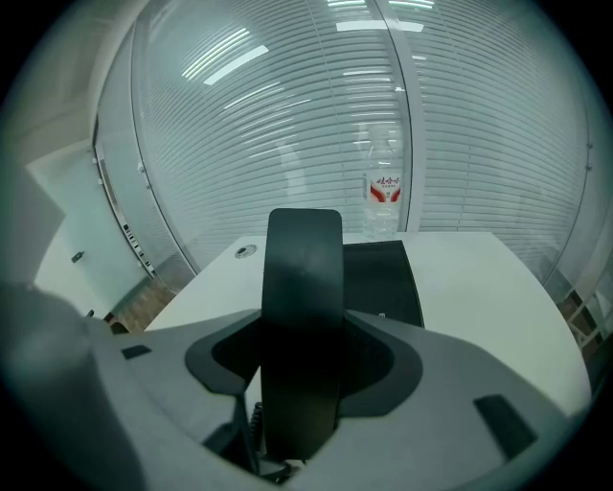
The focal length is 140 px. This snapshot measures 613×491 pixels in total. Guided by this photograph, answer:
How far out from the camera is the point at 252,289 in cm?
25.9

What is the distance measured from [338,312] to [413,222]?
1.141 ft

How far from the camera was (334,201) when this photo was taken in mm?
384

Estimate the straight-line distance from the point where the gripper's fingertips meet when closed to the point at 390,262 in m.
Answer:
0.10

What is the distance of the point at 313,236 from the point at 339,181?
318 mm

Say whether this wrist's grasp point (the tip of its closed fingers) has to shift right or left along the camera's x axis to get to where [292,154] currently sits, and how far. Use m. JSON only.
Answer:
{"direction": "left", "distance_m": 0.031}

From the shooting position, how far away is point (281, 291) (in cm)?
8.3

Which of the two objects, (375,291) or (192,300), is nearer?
(375,291)

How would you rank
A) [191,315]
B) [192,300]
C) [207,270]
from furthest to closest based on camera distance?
[207,270], [192,300], [191,315]

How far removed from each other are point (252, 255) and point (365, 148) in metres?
0.39

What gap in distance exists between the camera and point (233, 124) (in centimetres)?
32.2

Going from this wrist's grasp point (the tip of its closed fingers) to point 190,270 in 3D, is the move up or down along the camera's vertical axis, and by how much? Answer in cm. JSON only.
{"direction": "down", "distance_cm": 14.5}

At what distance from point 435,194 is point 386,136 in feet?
0.76

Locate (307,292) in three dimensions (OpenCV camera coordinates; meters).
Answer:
(0.000, 0.030, 0.084)

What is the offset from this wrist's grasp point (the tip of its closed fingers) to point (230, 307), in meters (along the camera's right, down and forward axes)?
(-0.129, 0.062, 0.120)

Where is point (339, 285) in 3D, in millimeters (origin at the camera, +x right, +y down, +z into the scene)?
(19, 26, 84)

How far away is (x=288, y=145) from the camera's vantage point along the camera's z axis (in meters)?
0.33

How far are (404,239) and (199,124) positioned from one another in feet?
2.31

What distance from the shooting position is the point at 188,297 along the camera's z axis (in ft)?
0.83

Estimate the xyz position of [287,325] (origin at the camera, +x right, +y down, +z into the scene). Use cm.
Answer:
(-1.2, 5.2, 8.3)

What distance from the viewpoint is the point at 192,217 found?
22.15 inches

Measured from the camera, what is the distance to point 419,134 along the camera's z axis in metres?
0.21

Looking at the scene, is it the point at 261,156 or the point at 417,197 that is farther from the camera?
the point at 261,156

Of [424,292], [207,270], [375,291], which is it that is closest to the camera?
[375,291]

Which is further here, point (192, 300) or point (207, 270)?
point (207, 270)

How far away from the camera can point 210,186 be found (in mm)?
454

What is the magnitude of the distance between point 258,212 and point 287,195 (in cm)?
12.7
